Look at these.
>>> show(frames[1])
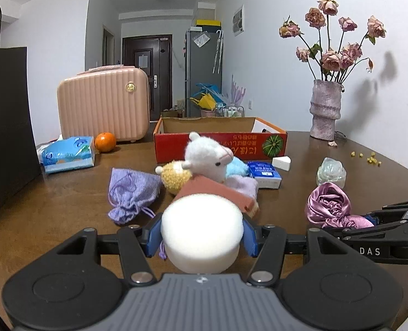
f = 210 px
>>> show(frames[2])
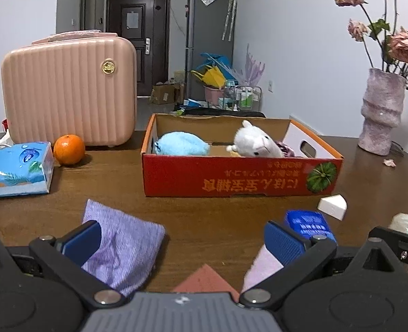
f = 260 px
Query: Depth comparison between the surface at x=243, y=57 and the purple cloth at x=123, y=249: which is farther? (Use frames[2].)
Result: The surface at x=243, y=57.
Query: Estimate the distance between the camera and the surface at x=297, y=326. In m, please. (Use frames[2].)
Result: 0.048 metres.
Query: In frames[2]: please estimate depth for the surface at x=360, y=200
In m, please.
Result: 0.400 metres.
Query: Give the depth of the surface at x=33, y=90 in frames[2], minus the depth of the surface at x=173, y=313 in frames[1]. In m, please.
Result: 0.380 metres.
